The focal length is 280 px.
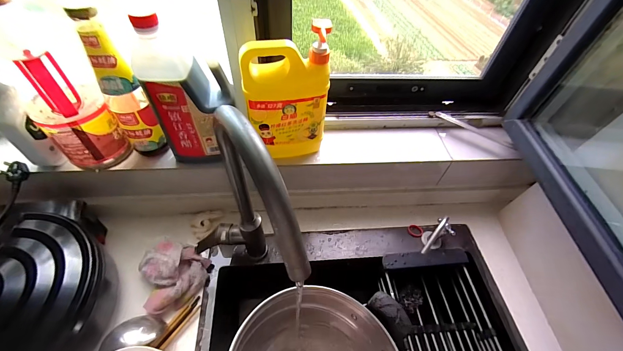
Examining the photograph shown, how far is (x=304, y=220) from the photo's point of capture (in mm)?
638

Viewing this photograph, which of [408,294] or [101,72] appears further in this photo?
[408,294]

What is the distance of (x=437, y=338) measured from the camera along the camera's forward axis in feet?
1.880

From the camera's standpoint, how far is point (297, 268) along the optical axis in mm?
258

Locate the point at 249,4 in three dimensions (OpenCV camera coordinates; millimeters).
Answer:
(-95, -263, 427)

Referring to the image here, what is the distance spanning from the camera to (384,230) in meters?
0.644

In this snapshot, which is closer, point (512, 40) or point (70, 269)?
point (70, 269)

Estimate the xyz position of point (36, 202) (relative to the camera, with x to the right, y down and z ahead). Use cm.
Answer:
(-50.7, 5.0, 51.5)

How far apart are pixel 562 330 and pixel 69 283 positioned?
82.2 centimetres

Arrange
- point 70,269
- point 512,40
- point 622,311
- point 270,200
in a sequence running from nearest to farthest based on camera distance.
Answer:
point 270,200 < point 622,311 < point 70,269 < point 512,40

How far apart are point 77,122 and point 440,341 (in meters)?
0.768

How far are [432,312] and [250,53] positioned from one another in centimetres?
62.4

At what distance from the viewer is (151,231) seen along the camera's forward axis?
0.601 meters

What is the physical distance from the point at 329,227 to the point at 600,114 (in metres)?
0.555

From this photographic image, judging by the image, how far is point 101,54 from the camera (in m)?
0.397

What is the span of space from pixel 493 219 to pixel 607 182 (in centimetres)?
23.4

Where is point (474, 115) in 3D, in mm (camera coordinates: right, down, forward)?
(391, -144, 669)

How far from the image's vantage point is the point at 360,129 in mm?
649

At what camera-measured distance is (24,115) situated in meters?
0.439

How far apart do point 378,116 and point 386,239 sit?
28.8 centimetres

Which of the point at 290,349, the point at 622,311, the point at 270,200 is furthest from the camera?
the point at 290,349

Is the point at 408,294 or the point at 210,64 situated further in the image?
the point at 408,294

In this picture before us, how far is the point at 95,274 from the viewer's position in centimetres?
43.7
